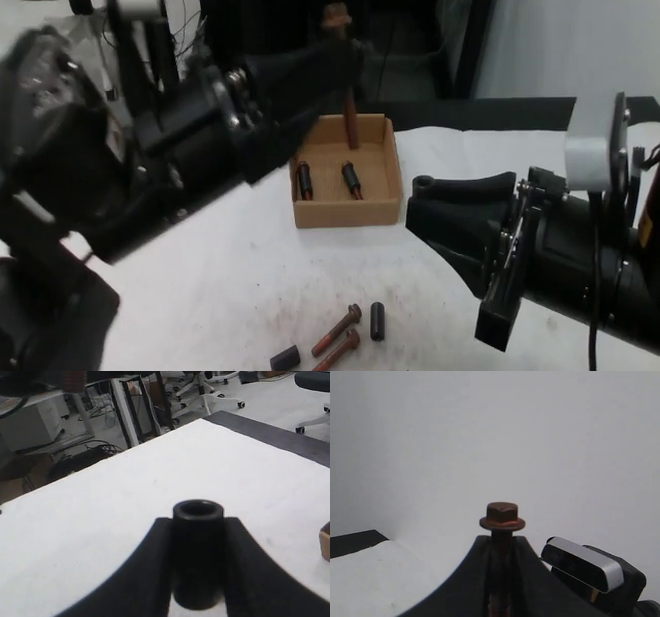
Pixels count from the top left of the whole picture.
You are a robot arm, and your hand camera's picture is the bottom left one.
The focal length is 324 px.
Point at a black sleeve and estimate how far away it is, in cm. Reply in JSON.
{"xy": [198, 574], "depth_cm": 10.6}
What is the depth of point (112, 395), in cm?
201.7
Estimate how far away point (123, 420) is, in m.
2.03
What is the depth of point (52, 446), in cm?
300.9
